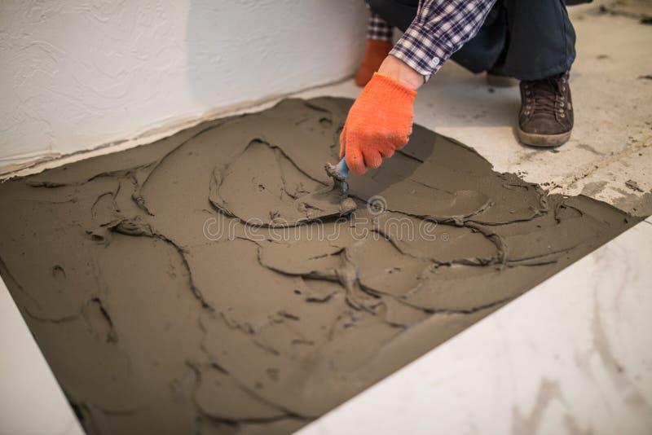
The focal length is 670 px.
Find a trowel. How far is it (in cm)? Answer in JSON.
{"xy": [328, 196], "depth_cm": 108.7}
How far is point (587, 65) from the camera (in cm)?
150.6
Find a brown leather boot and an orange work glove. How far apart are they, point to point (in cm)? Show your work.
Brown leather boot: at (545, 112), depth ≈ 123.1 cm
Orange work glove: at (376, 123), depth ≈ 100.6 cm
Difference across the image ≈ 33.0 cm
Depth difference = 123.1 − 100.6 = 22.5 cm
Distance = √(difference across the image² + depth difference²) = √(33.0² + 22.5²) = 39.9 cm
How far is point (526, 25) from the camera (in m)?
1.190
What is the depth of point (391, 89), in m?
1.020
